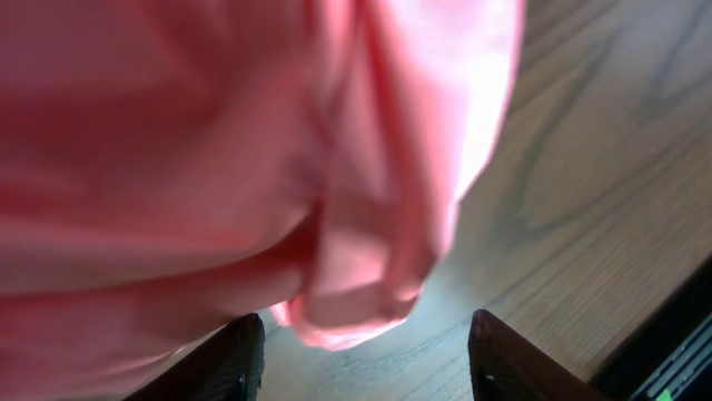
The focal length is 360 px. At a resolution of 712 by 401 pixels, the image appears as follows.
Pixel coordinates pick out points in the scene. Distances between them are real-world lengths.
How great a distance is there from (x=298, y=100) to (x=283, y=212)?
34mm

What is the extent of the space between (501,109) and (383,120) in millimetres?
52

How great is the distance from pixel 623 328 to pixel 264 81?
10.72 inches

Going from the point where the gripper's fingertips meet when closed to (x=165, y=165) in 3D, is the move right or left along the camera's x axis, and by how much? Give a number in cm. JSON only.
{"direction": "left", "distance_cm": 5.3}

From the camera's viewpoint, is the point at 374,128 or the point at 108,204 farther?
the point at 374,128

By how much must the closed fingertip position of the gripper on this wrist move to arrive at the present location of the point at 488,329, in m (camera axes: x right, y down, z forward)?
(0.030, -0.005, -0.015)

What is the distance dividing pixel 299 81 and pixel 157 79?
0.039 meters

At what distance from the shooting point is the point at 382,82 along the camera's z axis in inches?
4.56

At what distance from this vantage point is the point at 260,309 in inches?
4.56

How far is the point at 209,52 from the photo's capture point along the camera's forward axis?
0.328 feet

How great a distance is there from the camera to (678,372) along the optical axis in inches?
9.78

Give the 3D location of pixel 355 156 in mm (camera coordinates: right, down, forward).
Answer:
(-1, -15, 119)

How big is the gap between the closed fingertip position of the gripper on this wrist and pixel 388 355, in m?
0.076

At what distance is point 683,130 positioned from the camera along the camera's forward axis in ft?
0.638

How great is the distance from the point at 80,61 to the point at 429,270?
0.427 feet

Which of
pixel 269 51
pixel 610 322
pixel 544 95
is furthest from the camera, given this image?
pixel 610 322

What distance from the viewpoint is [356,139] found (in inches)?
4.66

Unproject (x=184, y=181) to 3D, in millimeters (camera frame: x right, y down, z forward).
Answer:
(-50, -6, 102)

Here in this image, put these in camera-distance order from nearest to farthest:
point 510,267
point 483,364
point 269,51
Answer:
1. point 483,364
2. point 269,51
3. point 510,267

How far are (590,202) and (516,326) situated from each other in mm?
75

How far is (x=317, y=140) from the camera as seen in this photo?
0.114m

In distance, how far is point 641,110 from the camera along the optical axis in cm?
17.5

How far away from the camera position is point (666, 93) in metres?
0.179

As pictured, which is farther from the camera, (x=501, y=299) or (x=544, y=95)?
(x=501, y=299)

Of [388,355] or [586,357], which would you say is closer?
[388,355]

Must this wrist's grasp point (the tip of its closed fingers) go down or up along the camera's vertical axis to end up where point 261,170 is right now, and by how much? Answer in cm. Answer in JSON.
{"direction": "up", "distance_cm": 4.3}

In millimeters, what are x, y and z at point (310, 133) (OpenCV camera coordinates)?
(-15, -21, 113)
